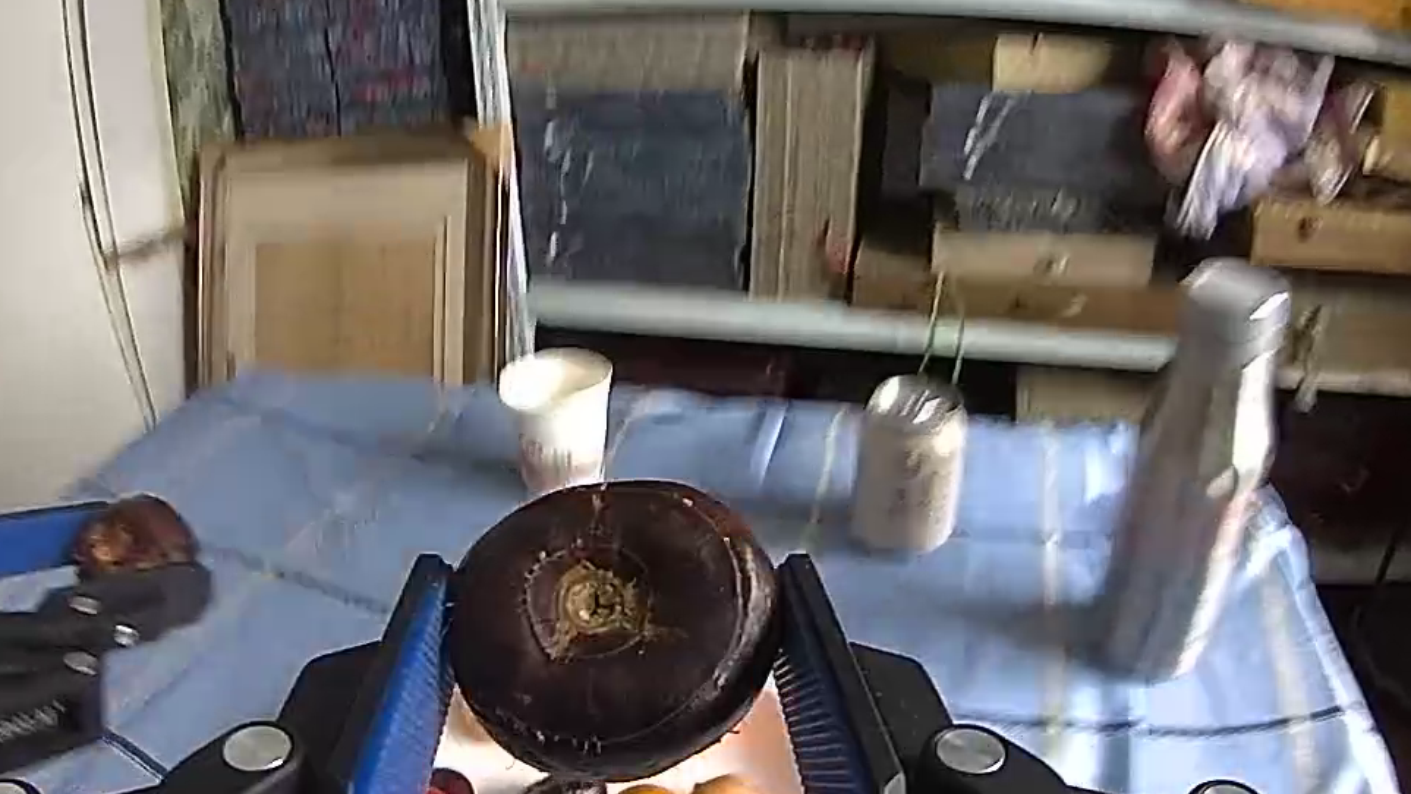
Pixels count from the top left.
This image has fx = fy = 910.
**Question:** To move the paper cup onto the spot of the metal bottle seen at [1202, 460] by the shortest path, which way does it go in the image, right or left?
1. right
2. left
**Answer:** 1.

**Question:** The arm nudges the metal bottle seen at [1202, 460] directly toward the paper cup. In which image direction does the metal bottle seen at [1202, 460] move, right or left?
1. left
2. right
**Answer:** 1.

